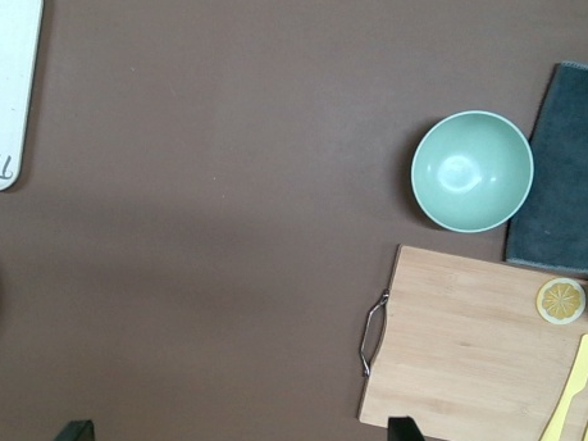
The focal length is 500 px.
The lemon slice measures 0.057 metres across.
